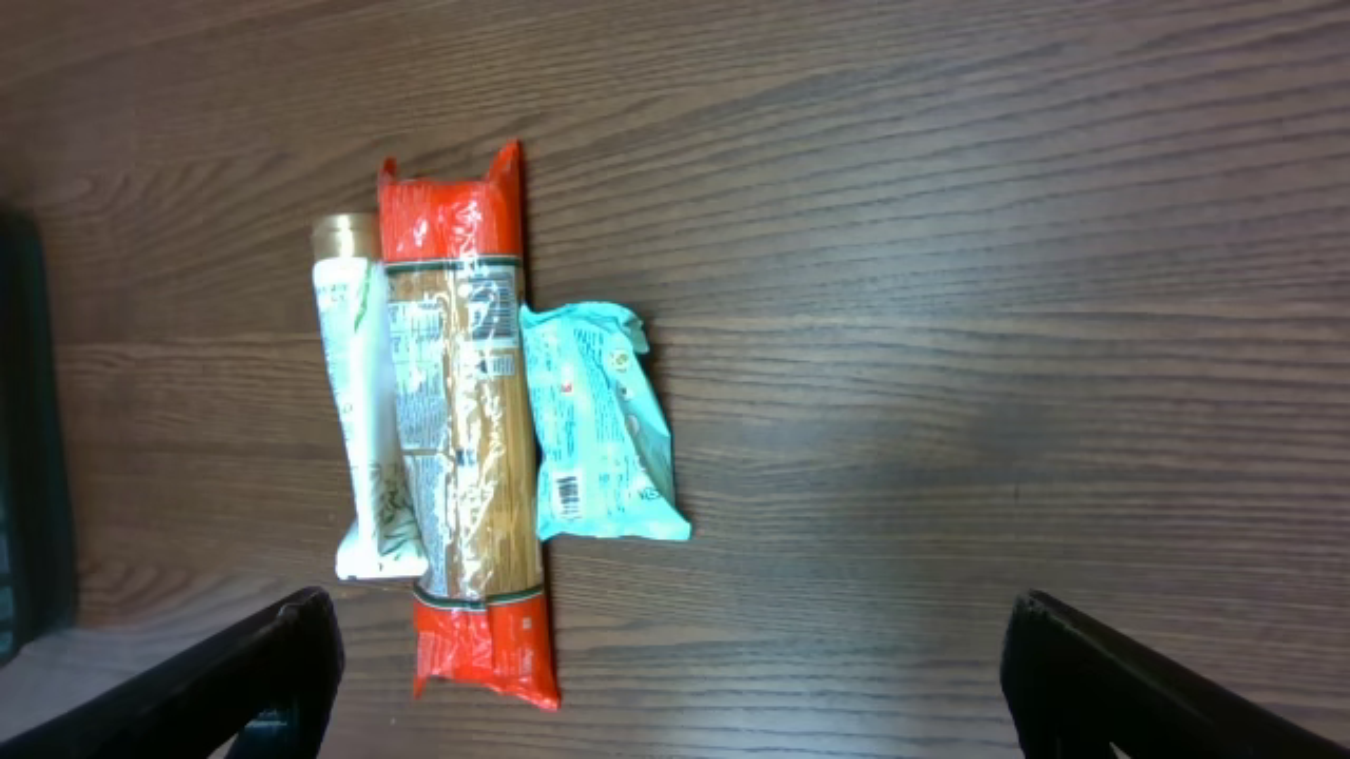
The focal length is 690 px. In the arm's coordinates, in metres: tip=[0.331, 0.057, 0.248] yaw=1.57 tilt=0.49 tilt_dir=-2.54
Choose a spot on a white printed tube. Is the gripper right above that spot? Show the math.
White printed tube: pixel (382, 555)
Where the gripper would land: (821, 432)
Error right in the picture ≈ -0.229 m
Error up in the picture ≈ -0.073 m
Picture right, in the arm's axes = (cos(yaw), sin(yaw)) = (cos(1.57), sin(1.57)) = (0.001, 1.000)
Picture up, in the arm's axes = (-sin(yaw), cos(yaw)) = (-1.000, 0.001)
Move = error right × picture right + error up × picture up = -0.229 × (0.001, 1.000) + (-0.073) × (-1.000, 0.001) = (0.073, -0.229) m
New position = tip + move = (0.331, 0.057) + (0.073, -0.229) = (0.404, -0.172) m
Distance to move = √(0.073² + (-0.229)²) = 0.240 m
Lined up (within 0.02 m)? 0.240 ≥ 0.02, so no
